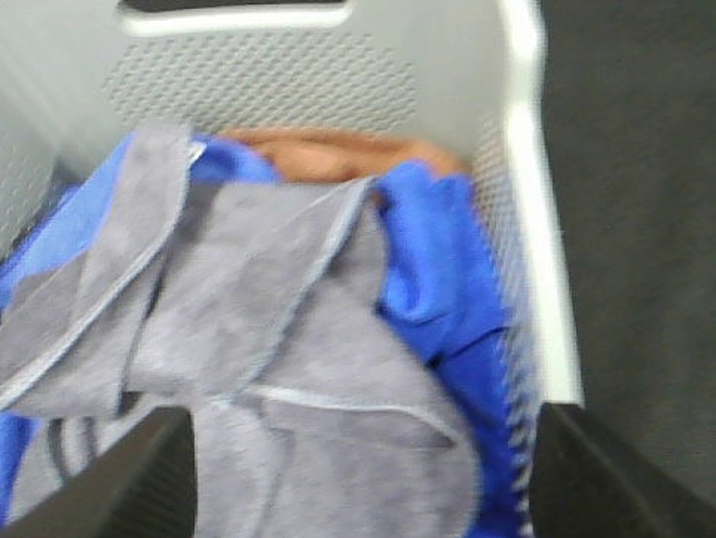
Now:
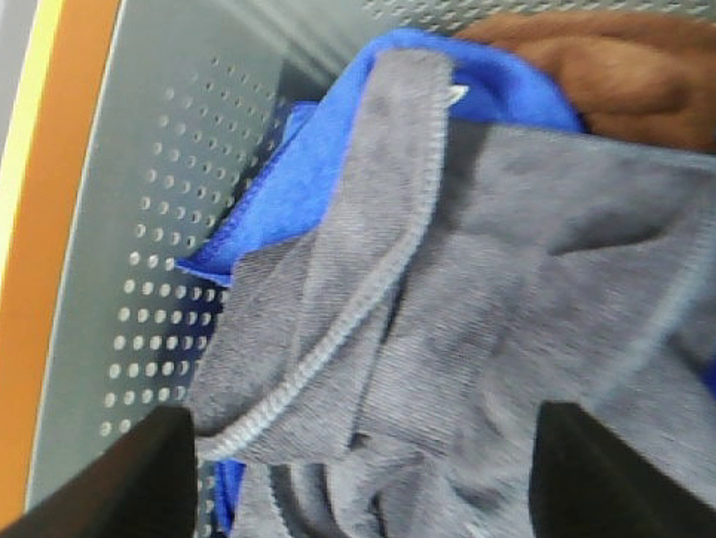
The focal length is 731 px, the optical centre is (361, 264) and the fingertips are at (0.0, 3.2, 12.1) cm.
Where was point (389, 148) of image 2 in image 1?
[148, 183]
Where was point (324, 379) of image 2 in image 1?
[97, 342]
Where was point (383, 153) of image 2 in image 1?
[144, 187]
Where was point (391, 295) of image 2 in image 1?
[151, 281]
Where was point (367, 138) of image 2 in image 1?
[131, 179]
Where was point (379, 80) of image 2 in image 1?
[139, 138]
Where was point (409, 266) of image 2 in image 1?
[167, 264]
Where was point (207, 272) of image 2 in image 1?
out of view
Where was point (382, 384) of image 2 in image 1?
[147, 345]
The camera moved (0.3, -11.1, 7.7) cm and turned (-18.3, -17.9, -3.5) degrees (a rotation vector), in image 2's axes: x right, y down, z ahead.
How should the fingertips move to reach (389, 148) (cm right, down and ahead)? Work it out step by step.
Match in image 1: (148, 183)
Lens distortion: small
Corrected for the turn = (148, 183) rotated by (18.3, 17.9, 3.5) degrees = (388, -71)
Parallax in y = -71 - 148 = -219 px
Pixels from centre = -71 - 264 = -335 px
Depth = (focal length * move down - pixels from centre * move ahead) / parallax = (731 * (-11.1) - (-335) * 7.7) / (-219) = (-8114.1 - (-2579.5)) / (-219) = -5534.6 / (-219) = 25.3 cm
Right of the camera = (x - centre x) * depth / focal length = (389 - 361) * 25.3 / 731 = 1.0 cm
Down from the camera = (y - centre y) * depth / focal length = (148 - 264) * 25.3 / 731 = -4.0 cm
Offset = (right, down, depth) - fingertips = (1.0, -4.0, 25.3) - (0.0, 3.2, 12.1) = (1.0, -7.2, 13.2) cm
Would the fingertips close on that exact spot? no
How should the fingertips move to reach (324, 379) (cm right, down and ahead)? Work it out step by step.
Match in image 1: (97, 342)
Lens distortion: small
Corrected for the turn = (97, 342) rotated by (18.3, 17.9, 3.5) degrees = (338, 98)
Parallax in y = 98 - 379 = -281 px
Pixels from centre = 98 - 264 = -166 px
Depth = (focal length * move down - pixels from centre * move ahead) / parallax = (731 * (-11.1) - (-166) * 7.7) / (-281) = (-8114.1 - (-1278.2)) / (-281) = -6835.9 / (-281) = 24.3 cm
Right of the camera = (x - centre x) * depth / focal length = (324 - 361) * 24.3 / 731 = -1.2 cm
Down from the camera = (y - centre y) * depth / focal length = (379 - 264) * 24.3 / 731 = 3.8 cm
Offset = (right, down, depth) - fingertips = (-1.2, 3.8, 24.3) - (0.0, 3.2, 12.1) = (-1.2, 0.6, 12.2) cm
Would the fingertips close on that exact spot? no
